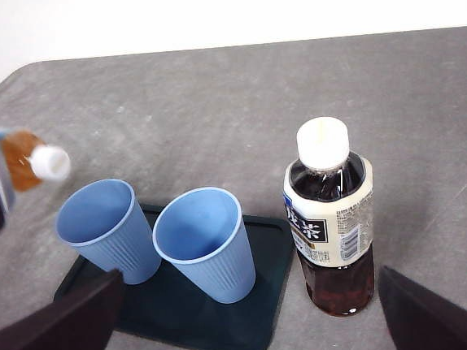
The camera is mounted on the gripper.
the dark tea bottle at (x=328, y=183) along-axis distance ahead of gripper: 112 mm
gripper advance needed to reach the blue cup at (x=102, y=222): 268 mm
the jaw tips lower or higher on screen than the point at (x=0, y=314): higher
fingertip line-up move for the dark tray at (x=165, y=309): left by 92 mm / down by 190 mm
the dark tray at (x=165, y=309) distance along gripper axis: 218 mm
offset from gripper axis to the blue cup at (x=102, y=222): left by 167 mm / down by 111 mm
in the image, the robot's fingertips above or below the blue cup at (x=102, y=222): below
